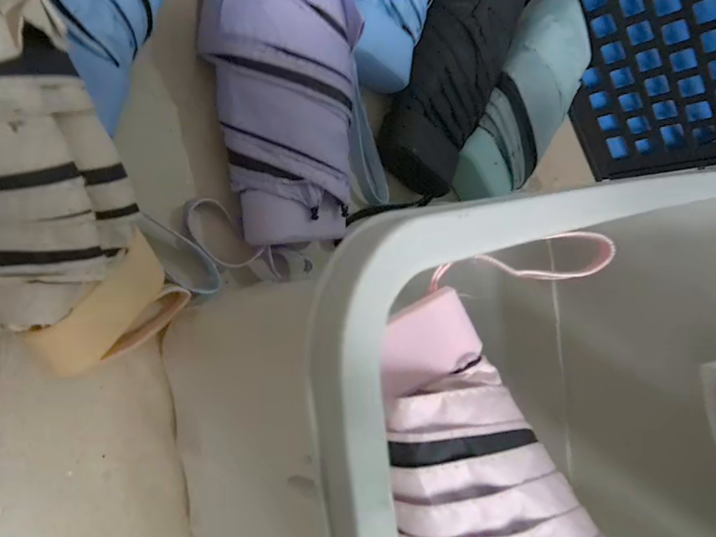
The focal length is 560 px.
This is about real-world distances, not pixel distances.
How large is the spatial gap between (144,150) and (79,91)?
0.076 m

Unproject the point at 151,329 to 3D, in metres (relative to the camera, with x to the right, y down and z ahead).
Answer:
(-0.078, 0.022, 0.207)

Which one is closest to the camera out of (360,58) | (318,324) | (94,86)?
(318,324)

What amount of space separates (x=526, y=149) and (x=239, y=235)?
0.200 meters

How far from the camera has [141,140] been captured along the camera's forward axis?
23.1cm

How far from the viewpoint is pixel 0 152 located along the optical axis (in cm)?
13.9

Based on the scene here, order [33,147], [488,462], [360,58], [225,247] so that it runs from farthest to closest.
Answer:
[360,58]
[225,247]
[488,462]
[33,147]

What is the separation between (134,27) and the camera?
20.3 cm

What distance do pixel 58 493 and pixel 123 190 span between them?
110mm

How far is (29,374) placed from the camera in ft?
0.650

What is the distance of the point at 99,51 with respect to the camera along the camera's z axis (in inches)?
7.62

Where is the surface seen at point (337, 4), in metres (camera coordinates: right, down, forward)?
(-0.010, -0.109, 0.256)

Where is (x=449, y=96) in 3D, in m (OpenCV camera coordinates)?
(0.050, -0.089, 0.323)

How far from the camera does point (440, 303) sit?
181 millimetres

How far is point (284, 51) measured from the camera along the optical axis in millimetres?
236

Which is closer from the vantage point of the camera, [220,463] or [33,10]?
[33,10]

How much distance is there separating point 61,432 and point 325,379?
0.137 meters

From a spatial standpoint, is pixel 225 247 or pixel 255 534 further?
pixel 225 247

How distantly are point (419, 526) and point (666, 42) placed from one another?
0.371 m

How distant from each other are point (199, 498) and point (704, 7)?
0.406 metres

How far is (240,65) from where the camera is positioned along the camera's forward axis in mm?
233

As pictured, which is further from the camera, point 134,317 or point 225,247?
point 225,247

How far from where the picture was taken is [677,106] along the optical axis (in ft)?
1.397
